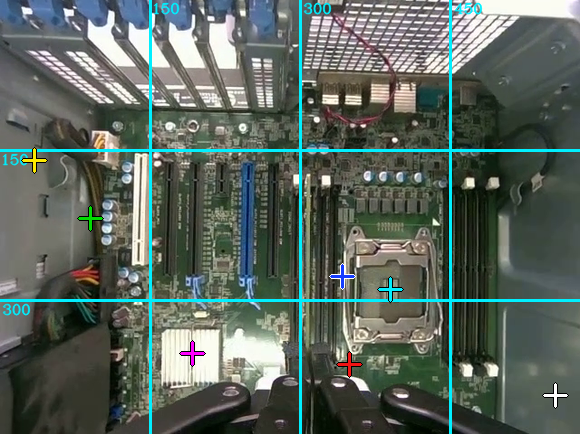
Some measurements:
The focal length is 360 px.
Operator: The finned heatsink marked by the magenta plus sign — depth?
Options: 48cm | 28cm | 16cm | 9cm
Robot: 28cm
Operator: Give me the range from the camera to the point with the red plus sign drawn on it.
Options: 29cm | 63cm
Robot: 29cm
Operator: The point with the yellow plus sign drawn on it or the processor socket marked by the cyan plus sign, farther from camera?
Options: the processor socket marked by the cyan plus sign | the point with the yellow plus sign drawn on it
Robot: the processor socket marked by the cyan plus sign
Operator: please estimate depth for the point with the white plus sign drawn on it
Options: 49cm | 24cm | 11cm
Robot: 24cm
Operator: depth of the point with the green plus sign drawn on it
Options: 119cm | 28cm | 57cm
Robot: 28cm
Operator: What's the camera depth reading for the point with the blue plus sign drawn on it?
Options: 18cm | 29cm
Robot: 29cm
